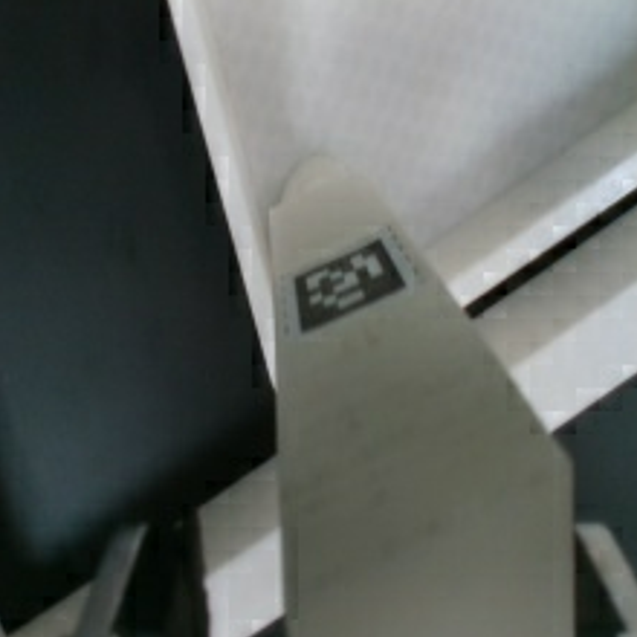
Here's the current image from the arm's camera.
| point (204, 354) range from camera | 18.3 centimeters |
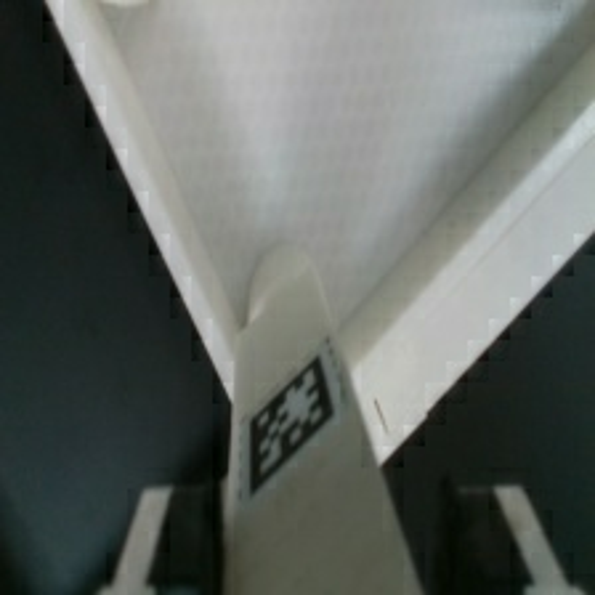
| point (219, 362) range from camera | 15.7 centimeters |
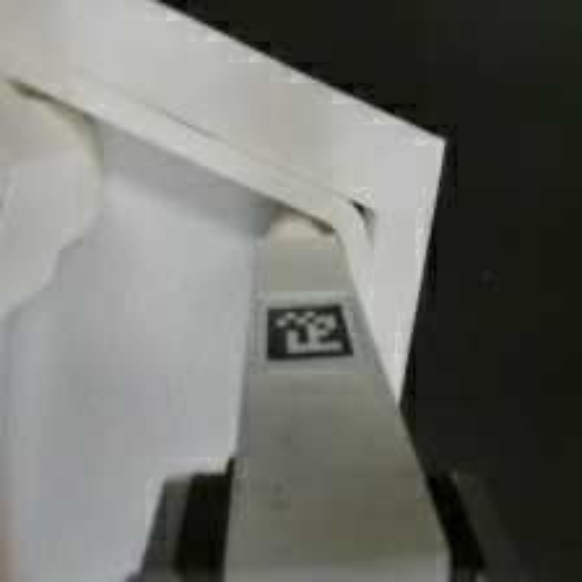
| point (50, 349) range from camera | 18.9 centimeters |
